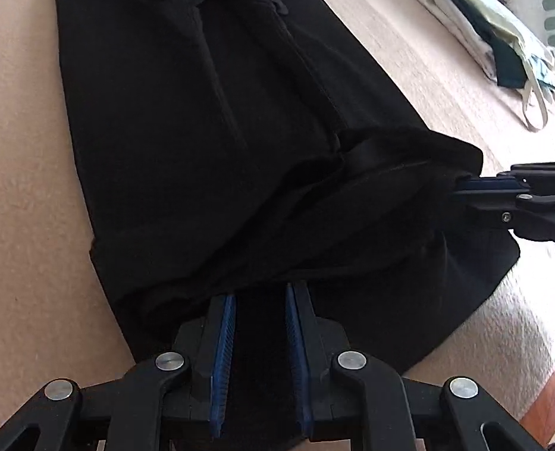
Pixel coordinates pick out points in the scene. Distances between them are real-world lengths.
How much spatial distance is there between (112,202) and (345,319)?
0.355 ft

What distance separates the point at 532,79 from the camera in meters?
0.35

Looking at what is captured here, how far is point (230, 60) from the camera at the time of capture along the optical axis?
199 mm

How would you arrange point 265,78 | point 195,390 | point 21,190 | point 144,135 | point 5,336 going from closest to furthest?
1. point 195,390
2. point 5,336
3. point 21,190
4. point 144,135
5. point 265,78

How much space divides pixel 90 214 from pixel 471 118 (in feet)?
1.05

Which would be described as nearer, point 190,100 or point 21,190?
point 21,190

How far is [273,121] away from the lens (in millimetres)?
187

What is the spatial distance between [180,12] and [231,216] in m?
0.15

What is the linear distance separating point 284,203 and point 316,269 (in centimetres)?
2.9

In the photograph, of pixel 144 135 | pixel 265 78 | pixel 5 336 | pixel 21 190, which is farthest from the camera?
pixel 265 78

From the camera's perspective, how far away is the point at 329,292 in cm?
15.1

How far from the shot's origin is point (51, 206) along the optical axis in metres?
0.13

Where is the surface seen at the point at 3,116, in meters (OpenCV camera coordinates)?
(-0.138, -0.052, 0.140)

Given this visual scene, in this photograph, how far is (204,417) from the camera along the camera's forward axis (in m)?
0.07

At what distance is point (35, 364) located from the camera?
0.342 feet

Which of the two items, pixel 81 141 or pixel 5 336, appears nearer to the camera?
pixel 5 336

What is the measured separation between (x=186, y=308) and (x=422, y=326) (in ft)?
0.36

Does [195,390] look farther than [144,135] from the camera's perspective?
No

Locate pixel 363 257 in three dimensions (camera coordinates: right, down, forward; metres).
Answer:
(0.036, 0.014, 0.151)

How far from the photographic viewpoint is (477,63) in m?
0.40

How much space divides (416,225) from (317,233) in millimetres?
52

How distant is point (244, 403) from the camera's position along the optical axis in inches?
4.77

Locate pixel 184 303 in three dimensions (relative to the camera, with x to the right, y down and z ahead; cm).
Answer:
(-3.0, 2.6, 11.7)
